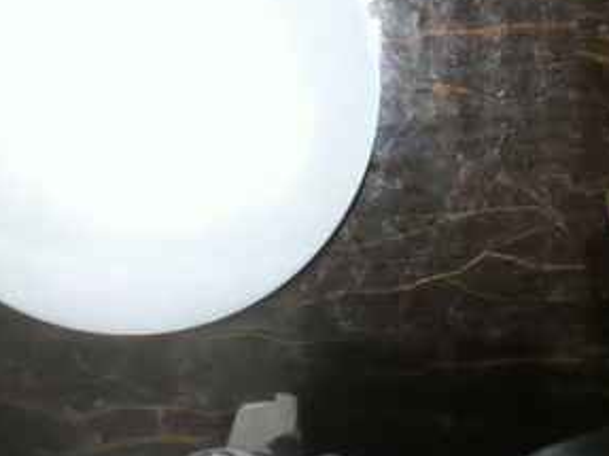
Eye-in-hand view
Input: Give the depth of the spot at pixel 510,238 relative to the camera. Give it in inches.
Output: about 17 in
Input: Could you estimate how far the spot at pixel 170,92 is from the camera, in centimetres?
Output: about 41 cm
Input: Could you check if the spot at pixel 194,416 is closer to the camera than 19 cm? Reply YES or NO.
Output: NO
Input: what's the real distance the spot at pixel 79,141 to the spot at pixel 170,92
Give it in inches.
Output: about 2 in
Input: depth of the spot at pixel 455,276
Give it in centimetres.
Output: about 43 cm
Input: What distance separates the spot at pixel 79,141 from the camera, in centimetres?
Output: about 42 cm
